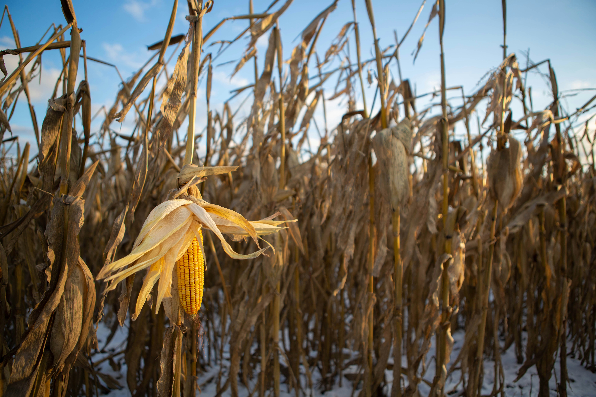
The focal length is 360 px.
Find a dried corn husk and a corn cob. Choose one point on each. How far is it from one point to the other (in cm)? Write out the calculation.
Dried corn husk: at (177, 238), depth ≈ 60.8 cm
Corn cob: at (191, 277), depth ≈ 63.0 cm
Offset across the image ≈ 7.3 cm
Depth offset = 63.0 - 60.8 = 2.2 cm
Straight-line distance = sqrt(offset across the image^2 + depth offset^2) = sqrt(7.3^2 + 2.2^2) = 7.6 cm
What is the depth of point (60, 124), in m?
0.77
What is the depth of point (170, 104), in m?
0.71
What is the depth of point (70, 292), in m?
0.74
